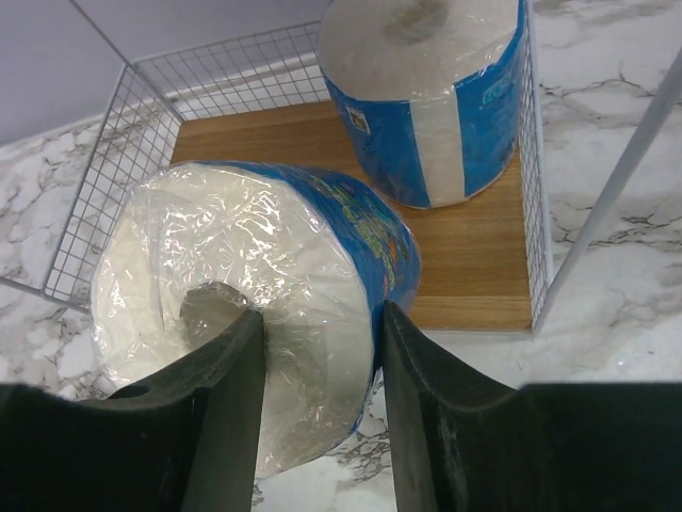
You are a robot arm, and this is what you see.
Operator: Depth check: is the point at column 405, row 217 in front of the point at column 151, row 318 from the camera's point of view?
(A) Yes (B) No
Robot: (B) No
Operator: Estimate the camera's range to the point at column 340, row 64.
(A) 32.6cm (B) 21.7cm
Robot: (B) 21.7cm
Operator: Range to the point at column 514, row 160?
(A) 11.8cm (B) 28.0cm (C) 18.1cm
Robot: (B) 28.0cm
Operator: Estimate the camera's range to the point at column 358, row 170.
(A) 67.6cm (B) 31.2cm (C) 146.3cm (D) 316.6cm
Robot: (B) 31.2cm
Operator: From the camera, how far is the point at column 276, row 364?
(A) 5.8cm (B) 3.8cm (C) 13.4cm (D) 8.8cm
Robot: (C) 13.4cm
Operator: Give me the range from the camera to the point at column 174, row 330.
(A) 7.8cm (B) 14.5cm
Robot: (B) 14.5cm
